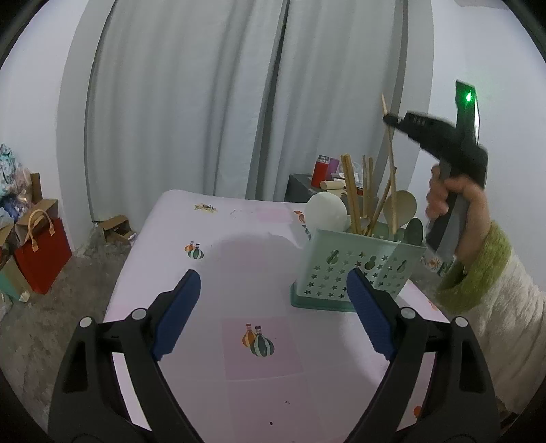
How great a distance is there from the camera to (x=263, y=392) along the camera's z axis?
0.175m

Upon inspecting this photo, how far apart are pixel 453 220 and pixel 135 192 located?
1.357m

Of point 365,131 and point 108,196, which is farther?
point 365,131

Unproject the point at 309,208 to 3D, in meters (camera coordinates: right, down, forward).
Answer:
(0.053, -0.014, 0.311)

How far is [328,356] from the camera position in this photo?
0.232m

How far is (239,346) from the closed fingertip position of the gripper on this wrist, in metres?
0.170

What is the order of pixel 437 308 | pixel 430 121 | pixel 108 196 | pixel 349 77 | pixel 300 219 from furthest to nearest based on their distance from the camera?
pixel 349 77 → pixel 108 196 → pixel 300 219 → pixel 437 308 → pixel 430 121

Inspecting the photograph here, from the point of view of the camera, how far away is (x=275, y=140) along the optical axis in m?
1.085

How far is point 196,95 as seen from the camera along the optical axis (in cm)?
91.3

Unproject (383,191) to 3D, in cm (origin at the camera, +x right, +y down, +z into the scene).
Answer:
(83.2, -20.1, 143.9)

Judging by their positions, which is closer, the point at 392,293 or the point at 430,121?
the point at 430,121

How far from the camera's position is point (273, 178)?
3.912 feet

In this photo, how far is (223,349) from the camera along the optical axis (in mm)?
219

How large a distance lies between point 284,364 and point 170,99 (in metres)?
1.187

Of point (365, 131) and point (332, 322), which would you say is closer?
point (332, 322)

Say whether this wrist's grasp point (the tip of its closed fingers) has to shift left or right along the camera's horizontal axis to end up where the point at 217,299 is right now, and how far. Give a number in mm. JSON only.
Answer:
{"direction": "left", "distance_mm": 86}

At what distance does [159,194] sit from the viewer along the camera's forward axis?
1099mm

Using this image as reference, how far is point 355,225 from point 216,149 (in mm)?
1026

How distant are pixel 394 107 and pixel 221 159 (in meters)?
1.363

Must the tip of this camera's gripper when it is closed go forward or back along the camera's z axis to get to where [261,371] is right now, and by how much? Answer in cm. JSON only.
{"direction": "forward", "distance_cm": 7.1}

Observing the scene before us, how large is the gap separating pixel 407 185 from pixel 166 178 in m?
1.540

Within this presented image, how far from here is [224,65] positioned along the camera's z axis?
895 mm

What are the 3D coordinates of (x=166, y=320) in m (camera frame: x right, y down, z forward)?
(-0.045, 0.043, 0.071)

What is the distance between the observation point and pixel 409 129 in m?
0.212

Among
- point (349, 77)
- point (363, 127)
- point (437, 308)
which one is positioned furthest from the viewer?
point (363, 127)

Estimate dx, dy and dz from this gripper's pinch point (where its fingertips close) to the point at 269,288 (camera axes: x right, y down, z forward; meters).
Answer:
(-0.008, 0.085, 0.207)

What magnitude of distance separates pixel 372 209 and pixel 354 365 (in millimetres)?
231
